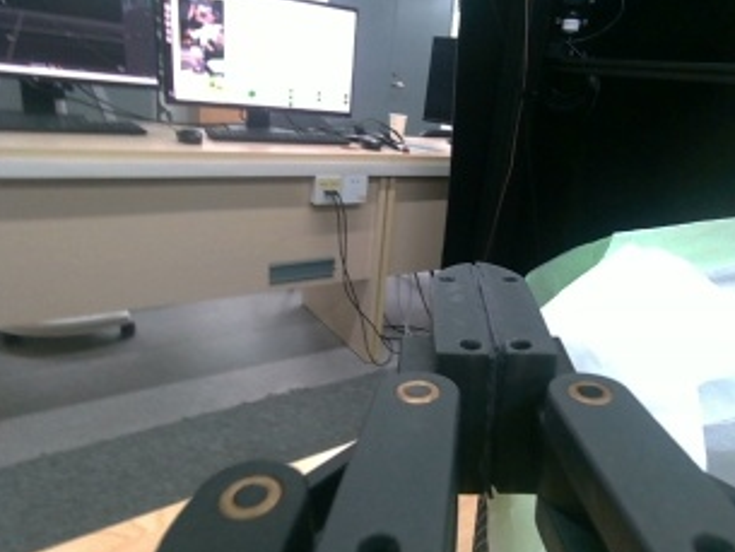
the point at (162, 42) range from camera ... 1.6 meters
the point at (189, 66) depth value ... 1.6 meters
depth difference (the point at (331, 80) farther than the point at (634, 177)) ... 0.5 meters
